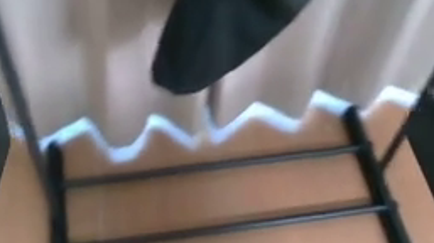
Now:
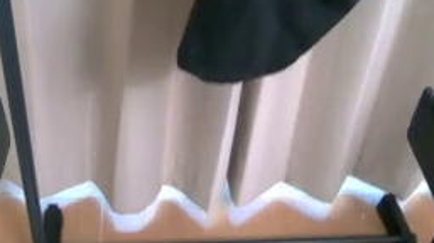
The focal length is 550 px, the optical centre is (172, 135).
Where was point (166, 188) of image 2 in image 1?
[153, 117]
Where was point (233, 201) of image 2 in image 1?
[214, 124]
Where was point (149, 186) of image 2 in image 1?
[138, 120]
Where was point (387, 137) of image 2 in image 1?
[350, 55]
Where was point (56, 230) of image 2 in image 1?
[58, 166]
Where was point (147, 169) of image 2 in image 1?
[134, 107]
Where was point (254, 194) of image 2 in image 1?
[232, 116]
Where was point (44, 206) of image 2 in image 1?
[45, 147]
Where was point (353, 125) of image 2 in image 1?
[317, 56]
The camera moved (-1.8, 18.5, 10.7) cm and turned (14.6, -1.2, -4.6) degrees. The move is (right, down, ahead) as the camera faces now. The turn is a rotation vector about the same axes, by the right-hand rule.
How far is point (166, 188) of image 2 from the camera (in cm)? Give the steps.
Match in image 1: (153, 117)
Lens distortion: small
Without the rotation = (153, 117) rotated by (-14.6, 1.2, 4.6) degrees = (160, 258)
Disparity in y = 258 - 188 = 70 px
Pixels from centre = 258 - 135 = 123 px
Depth = (focal length · move down - pixels from centre · move ahead) / disparity = (550 · 18.5 - 123 · 10.7) / 70 = (10175 - 1316.1) / 70 = 8858.9 / 70 = 126.6 cm
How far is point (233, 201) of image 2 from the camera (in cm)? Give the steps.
Match in image 1: (214, 124)
Lens distortion: small
Without the rotation = (214, 124) rotated by (-14.6, 1.2, 4.6) degrees = (222, 271)
Disparity in y = 271 - 201 = 70 px
Pixels from centre = 271 - 135 = 136 px
Depth = (focal length · move down - pixels from centre · move ahead) / disparity = (550 · 18.5 - 136 · 10.7) / 70 = (10175 - 1455.2) / 70 = 8719.8 / 70 = 124.6 cm
